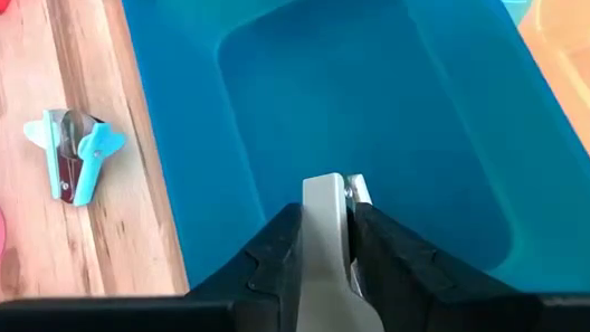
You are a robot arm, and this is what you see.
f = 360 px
Tell me the distance from the viewpoint to the pale grey staple remover at (325,227). In meters, please. Leave out the unit.
Answer:
0.099
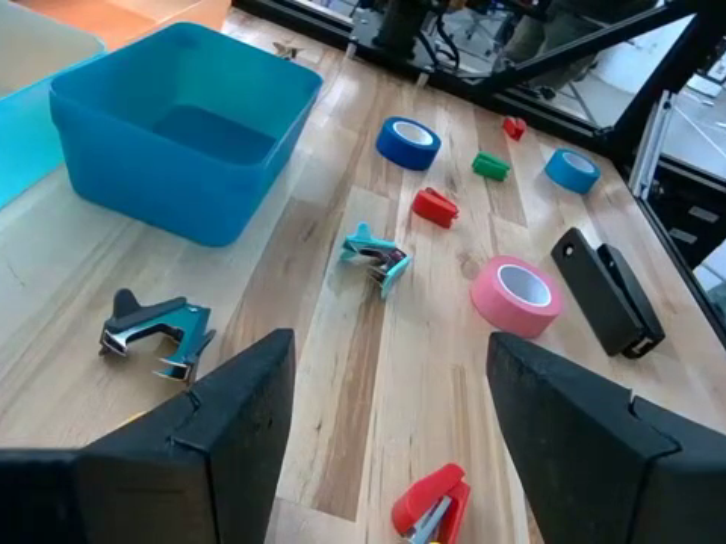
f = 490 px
Tell me the distance from the viewpoint to the small metal-jawed staple remover at (158,328). In meters, please. Leave out the unit.
Answer:
0.234
